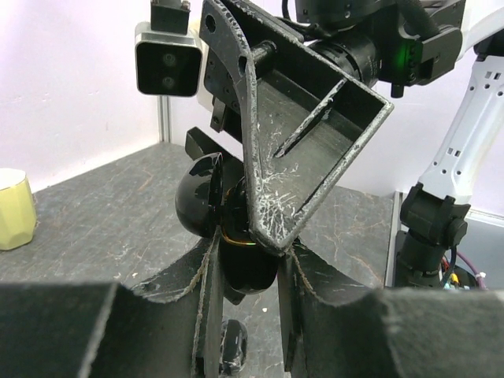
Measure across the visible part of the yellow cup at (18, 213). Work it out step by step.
Actual size ≈ 12.2 cm
Edge pixels: (18, 170), (18, 246)
Size in the image = 246 − 170 = 76 px
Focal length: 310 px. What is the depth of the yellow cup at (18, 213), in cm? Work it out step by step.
Depth = focal length × actual size ÷ size in the image = 310 × 12.2 ÷ 76 = 49.8 cm
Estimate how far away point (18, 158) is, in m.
0.633
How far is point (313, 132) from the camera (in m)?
0.130
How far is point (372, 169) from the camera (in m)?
0.797
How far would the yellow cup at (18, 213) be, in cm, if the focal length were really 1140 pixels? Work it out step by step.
Depth = focal length × actual size ÷ size in the image = 1140 × 12.2 ÷ 76 = 183.0 cm
